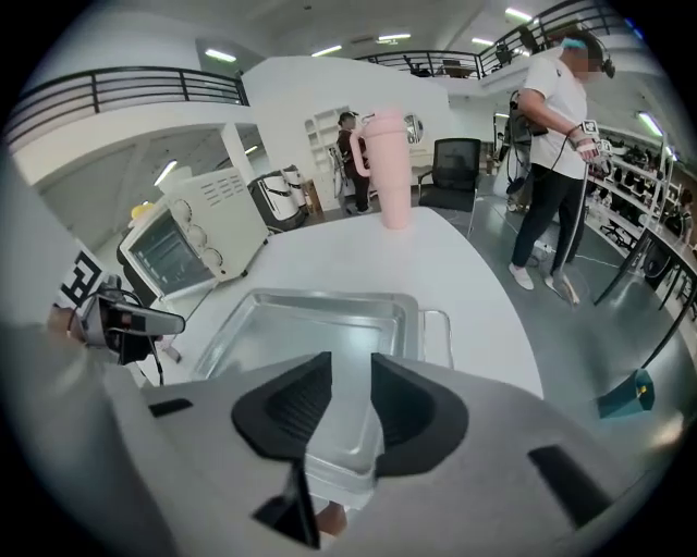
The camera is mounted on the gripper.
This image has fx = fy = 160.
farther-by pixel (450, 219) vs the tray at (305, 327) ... 62.0 inches
